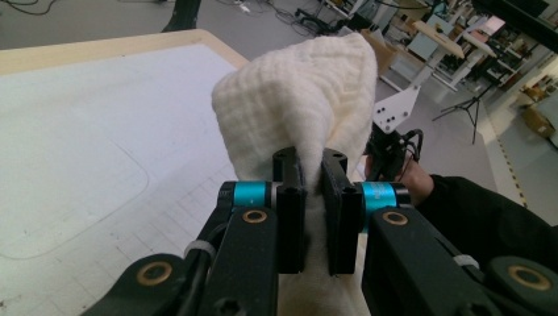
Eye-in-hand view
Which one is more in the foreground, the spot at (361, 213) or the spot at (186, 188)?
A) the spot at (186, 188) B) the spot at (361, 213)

B

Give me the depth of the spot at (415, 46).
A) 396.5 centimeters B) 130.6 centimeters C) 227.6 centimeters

A

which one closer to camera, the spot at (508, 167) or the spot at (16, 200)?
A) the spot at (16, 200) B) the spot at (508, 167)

A

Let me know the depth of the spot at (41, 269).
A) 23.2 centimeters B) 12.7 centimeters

A

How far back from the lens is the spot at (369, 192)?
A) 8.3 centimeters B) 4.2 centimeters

A

